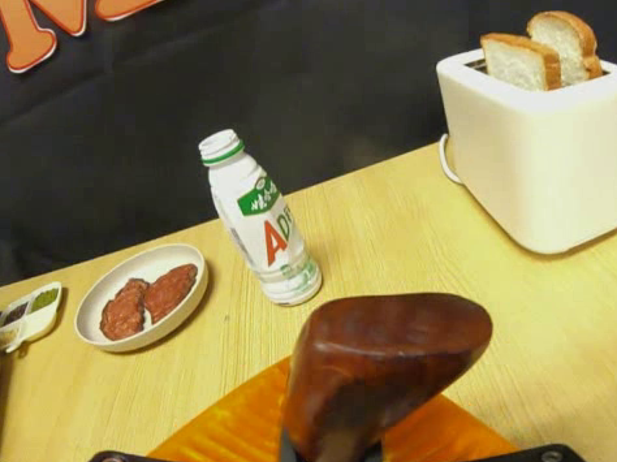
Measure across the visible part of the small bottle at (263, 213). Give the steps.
True span: about 5.8 cm
Endpoints: (229, 233), (285, 202)
Apparent span = sqrt((285 - 229)^2 + (233 - 202)^2) = 64 px
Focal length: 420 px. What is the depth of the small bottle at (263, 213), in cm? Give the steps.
Distance = focal length * true span / apparent span = 420 * 5.8 / 64 = 38.1 cm
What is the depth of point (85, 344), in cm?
43.2
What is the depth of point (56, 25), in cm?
55.1
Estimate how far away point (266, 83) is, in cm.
63.7
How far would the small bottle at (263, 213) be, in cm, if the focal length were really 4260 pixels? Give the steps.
Distance = focal length * true span / apparent span = 4260 * 5.8 / 64 = 386.1 cm
